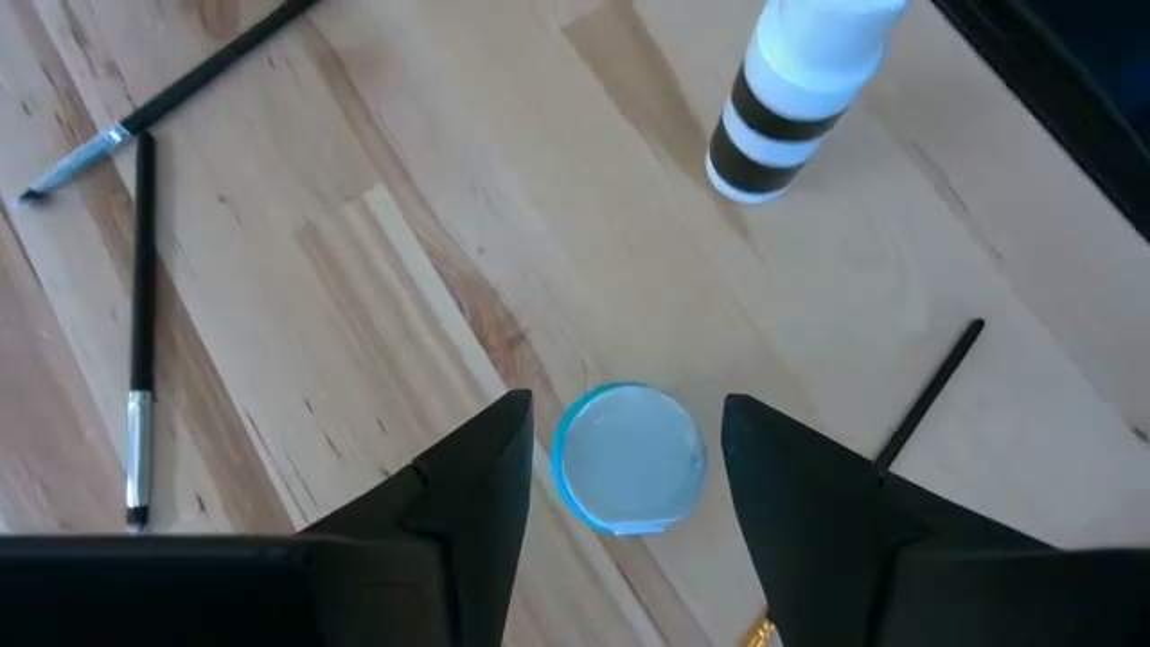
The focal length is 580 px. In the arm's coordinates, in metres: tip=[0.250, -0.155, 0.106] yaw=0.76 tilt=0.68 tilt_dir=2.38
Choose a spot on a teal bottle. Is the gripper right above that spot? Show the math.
Teal bottle: at (628, 457)
Going straight down, the gripper lands at: (631, 437)
Gap right in the picture ≈ -0.001 m
Gap up in the picture ≈ -0.004 m
Picture right, in the arm's axes = (cos(yaw), sin(yaw)) = (cos(0.76), sin(0.76)) = (0.725, 0.689)
Picture up, in the arm's axes = (-sin(yaw), cos(yaw)) = (-0.689, 0.725)
Move = gap right × picture right + gap up × picture up = -0.001 × (0.725, 0.689) + (-0.004) × (-0.689, 0.725) = (0.002, -0.004) m
New position = tip + move = (0.250, -0.155) + (0.002, -0.004) = (0.252, -0.159) m
Length of the move = √(0.002² + (-0.004)²) = 0.004 m
Lined up (within 0.02 m)? 0.004 < 0.02, so yes
